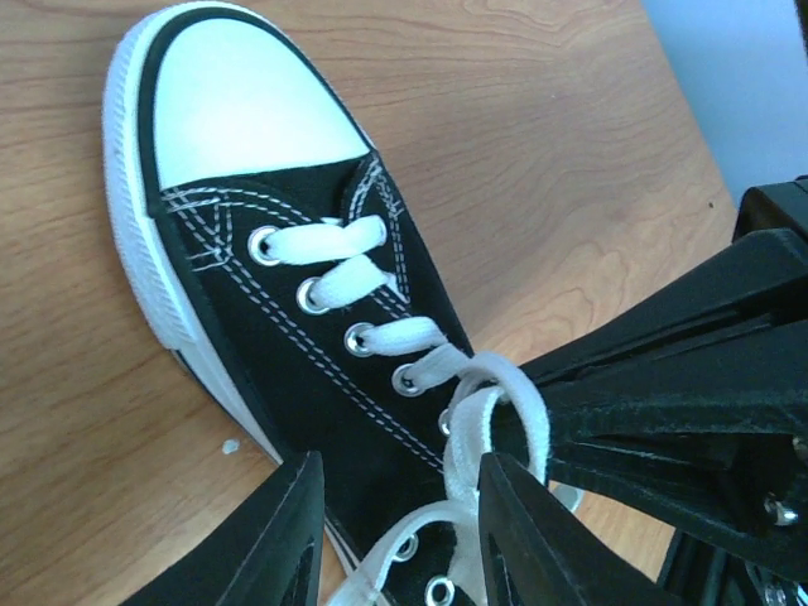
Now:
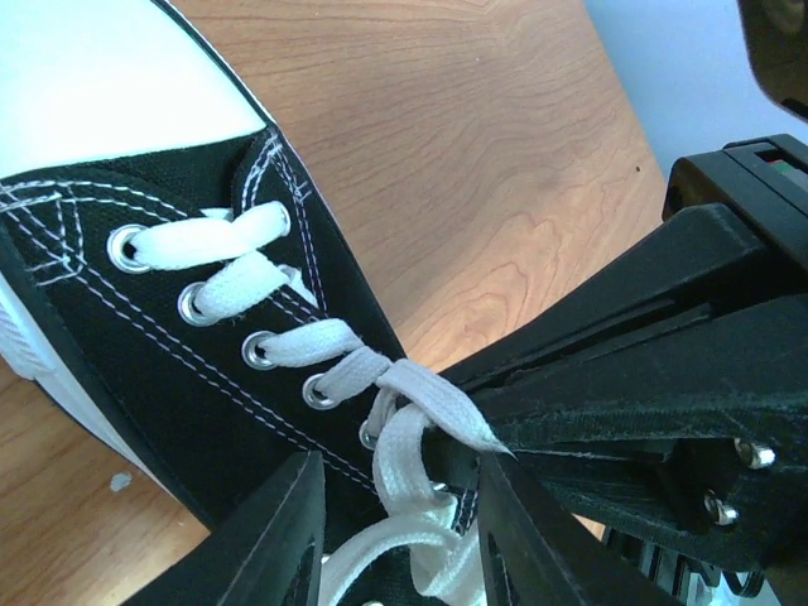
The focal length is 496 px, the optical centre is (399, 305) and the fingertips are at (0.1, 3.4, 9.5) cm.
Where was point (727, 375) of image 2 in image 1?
[786, 375]
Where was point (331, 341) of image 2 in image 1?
[421, 335]
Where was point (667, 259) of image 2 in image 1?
[733, 275]
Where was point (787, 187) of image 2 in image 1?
out of view
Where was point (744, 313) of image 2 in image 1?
[803, 324]
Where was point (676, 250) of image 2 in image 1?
[742, 267]
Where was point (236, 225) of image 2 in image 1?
[346, 231]
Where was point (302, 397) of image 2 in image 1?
[391, 383]
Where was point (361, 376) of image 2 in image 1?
[445, 368]
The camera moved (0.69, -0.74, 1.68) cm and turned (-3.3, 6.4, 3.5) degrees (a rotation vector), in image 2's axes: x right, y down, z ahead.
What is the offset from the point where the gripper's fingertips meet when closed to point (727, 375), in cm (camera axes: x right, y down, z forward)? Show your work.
Match in image 1: (786, 375)
Lens distortion: small
Corrected for the turn = (786, 375) rotated by (3.3, -6.4, -3.5) degrees = (704, 322)
Parallax in y = 322 - 375 = -53 px
Pixels from centre = 322 - 305 = 17 px
Depth = (focal length × move down - pixels from centre × move ahead) / parallax = (496 × (-0.74) - 17 × 1.68) / (-53) = (-367.04 - 28.56) / (-53) = -395.6 / (-53) = 7.5 cm
Right of the camera = (x - centre x) × depth / focal length = (727 - 399) × 7.5 / 496 = 5.0 cm
Down from the camera = (y - centre y) × depth / focal length = (375 - 305) × 7.5 / 496 = 1.1 cm
Offset = (right, down, depth) - fingertips = (5.0, 1.1, 7.5) - (0.1, 3.4, 9.5) = (4.9, -2.3, -2.0) cm
Is that point where the fingertips would close? no
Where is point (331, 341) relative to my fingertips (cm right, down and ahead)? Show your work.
Match in image 1: (421, 335)
Lens distortion: small
Corrected for the turn = (421, 335) rotated by (3.3, -6.4, -3.5) degrees = (366, 307)
Parallax in x = 366 - 331 = 35 px
Pixels from centre = 366 - 399 = -33 px
Depth = (focal length × move right - pixels from centre × move ahead) / parallax = (496 × 0.69 - (-33) × 1.68) / 35 = (342.24 - (-55.44)) / 35 = 397.68 / 35 = 11.4 cm
Right of the camera = (x - centre x) × depth / focal length = (331 - 399) × 11.4 / 496 = -1.6 cm
Down from the camera = (y - centre y) × depth / focal length = (341 - 305) × 11.4 / 496 = 0.8 cm
Offset = (right, down, depth) - fingertips = (-1.6, 0.8, 11.4) - (0.1, 3.4, 9.5) = (-1.7, -2.6, 1.9) cm
Is that point where the fingertips would close? no
